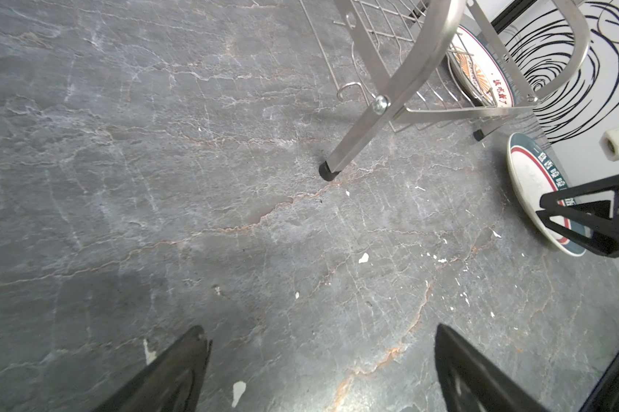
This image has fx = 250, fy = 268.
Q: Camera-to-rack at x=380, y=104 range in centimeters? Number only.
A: 14.2
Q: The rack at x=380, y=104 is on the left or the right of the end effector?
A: right
